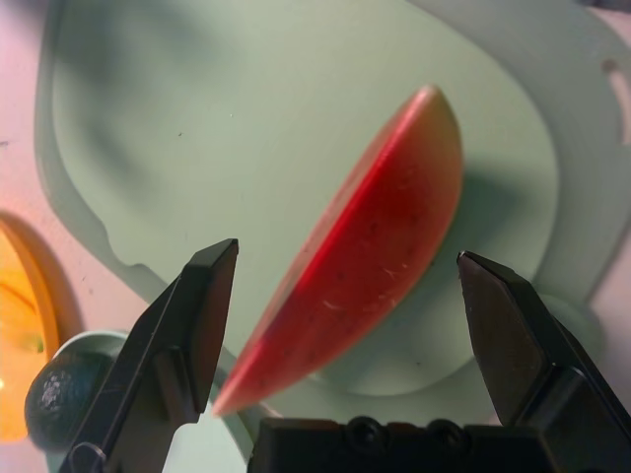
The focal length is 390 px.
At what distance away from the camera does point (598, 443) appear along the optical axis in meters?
0.072

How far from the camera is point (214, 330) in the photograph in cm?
9.8

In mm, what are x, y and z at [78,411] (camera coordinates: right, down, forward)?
(-145, 106, 236)

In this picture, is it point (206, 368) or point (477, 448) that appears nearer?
point (477, 448)

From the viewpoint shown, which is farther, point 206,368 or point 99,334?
point 99,334

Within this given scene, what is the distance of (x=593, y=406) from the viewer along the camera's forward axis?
72mm

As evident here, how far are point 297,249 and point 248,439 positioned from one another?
0.114 m

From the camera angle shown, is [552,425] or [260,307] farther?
[260,307]

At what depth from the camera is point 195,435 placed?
0.237 m

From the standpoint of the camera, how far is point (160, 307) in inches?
3.42

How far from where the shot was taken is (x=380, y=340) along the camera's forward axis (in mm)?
184

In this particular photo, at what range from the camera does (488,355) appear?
0.103 m

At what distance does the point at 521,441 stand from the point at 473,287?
0.059m

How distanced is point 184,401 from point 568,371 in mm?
80

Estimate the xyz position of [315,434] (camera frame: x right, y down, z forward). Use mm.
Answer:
(0, 31, 61)

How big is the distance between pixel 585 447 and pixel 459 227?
9.4 centimetres

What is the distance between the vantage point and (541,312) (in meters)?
0.091

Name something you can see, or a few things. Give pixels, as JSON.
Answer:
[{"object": "wedge", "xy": [365, 256]}]
